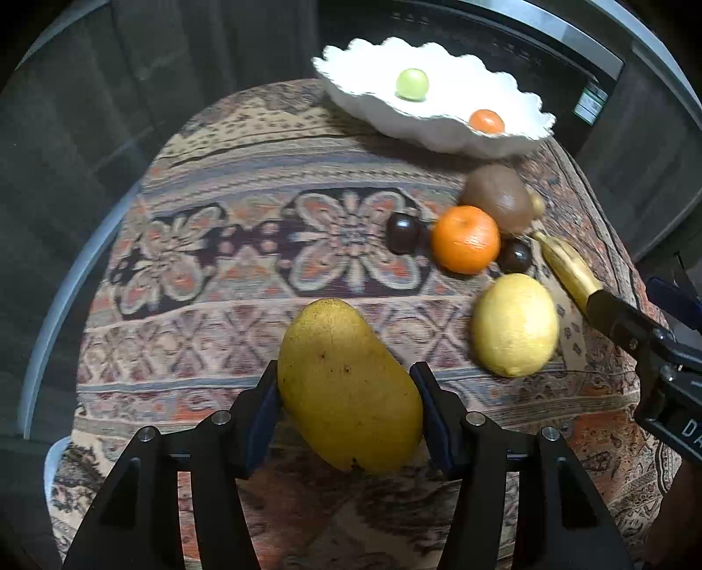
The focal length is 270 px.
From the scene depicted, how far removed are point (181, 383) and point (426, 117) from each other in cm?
25.7

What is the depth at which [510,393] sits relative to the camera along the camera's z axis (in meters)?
0.14

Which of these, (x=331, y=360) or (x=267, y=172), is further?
(x=267, y=172)

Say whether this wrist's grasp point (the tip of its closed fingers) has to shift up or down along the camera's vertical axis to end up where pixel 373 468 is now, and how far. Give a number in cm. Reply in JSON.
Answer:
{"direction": "down", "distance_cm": 2.3}

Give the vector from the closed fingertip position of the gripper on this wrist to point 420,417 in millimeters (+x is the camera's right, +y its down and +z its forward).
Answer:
(26, 8, -43)

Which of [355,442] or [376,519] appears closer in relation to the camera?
[355,442]

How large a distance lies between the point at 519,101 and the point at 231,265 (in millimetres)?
401

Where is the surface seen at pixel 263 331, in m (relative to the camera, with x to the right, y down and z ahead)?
(-0.051, 0.021, 0.161)

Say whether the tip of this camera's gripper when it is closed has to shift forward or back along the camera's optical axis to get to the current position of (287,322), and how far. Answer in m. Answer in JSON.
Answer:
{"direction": "forward", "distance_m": 0.033}

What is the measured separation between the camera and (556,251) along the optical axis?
0.17 metres

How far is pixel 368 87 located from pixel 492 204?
0.24m

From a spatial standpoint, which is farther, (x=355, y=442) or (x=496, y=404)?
(x=496, y=404)

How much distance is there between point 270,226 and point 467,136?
17.4 cm

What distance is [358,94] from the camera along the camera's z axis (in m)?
0.18

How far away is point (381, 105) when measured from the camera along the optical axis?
0.17m

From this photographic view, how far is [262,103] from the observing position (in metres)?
0.28

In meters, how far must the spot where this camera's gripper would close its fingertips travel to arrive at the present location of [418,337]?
0.06

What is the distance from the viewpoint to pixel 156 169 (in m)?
0.23

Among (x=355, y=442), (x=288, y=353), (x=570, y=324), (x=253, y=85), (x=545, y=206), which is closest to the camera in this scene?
(x=355, y=442)

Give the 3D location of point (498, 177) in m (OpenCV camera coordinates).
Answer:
(0.113, -0.090, 0.164)

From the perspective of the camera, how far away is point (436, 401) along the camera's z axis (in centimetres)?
8.4

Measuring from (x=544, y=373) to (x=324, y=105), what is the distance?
1.191 feet

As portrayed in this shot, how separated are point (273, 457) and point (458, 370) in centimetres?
12.2

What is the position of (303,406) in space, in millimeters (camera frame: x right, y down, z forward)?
(-15, 38, 88)

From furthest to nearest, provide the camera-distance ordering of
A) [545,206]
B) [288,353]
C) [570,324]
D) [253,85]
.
[253,85], [545,206], [570,324], [288,353]

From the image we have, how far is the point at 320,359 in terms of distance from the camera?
9.4 cm

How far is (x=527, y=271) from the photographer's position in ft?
0.57
